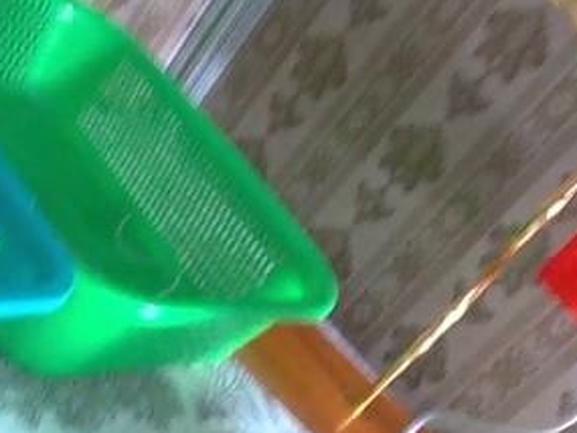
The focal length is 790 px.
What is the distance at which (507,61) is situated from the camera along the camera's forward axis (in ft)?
2.468

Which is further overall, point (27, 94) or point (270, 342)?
point (27, 94)

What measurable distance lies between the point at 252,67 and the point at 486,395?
16.69 inches

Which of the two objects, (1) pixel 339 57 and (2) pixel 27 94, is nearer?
(2) pixel 27 94

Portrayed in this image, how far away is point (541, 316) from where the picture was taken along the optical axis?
0.726 meters

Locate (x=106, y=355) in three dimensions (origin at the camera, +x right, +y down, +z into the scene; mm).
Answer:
(-102, 77, 430)

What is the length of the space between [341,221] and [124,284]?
32.1 cm

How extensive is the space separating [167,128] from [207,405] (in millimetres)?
245

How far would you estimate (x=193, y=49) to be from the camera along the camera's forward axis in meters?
0.886

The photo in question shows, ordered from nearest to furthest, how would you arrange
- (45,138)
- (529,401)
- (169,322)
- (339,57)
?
1. (169,322)
2. (45,138)
3. (529,401)
4. (339,57)

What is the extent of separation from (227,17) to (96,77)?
0.712ft

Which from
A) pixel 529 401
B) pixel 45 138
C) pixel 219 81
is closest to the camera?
pixel 45 138

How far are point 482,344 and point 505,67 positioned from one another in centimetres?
25.6

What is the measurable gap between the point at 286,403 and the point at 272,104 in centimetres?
38.7

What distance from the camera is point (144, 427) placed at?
1.510 feet

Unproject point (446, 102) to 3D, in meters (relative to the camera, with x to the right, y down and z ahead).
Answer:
(0.148, -0.106, 0.778)

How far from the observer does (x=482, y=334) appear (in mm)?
751

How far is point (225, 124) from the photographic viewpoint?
898 mm

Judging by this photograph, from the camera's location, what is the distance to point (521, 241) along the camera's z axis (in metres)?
0.555

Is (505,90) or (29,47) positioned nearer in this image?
(29,47)

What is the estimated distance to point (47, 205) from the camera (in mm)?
578

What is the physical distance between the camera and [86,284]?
1.198 feet

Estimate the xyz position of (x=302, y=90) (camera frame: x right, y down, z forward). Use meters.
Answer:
(0.013, -0.130, 0.853)
